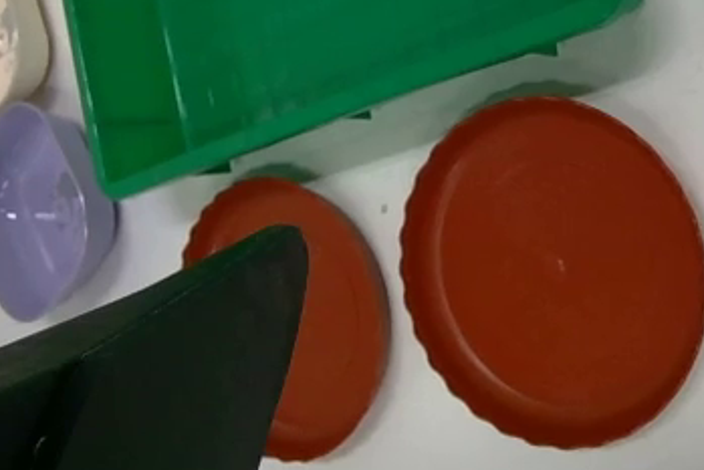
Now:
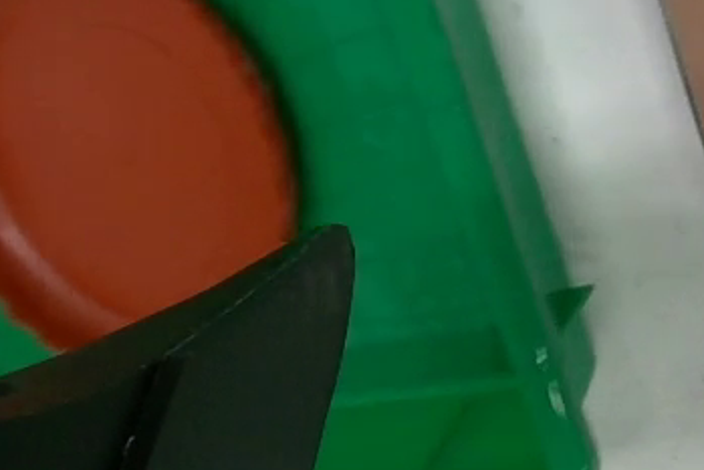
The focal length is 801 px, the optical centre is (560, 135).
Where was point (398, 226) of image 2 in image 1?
out of view
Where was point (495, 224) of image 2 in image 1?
out of view
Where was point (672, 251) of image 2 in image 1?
out of view
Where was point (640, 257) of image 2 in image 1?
out of view
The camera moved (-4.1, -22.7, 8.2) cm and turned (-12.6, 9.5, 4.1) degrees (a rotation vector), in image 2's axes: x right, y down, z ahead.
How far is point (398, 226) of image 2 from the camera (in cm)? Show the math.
Same point in image 1: out of view, so can't triangulate
Depth ≈ 28.5 cm
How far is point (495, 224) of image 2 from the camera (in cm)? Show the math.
Same point in image 1: out of view, so can't triangulate
Depth ≈ 20.6 cm
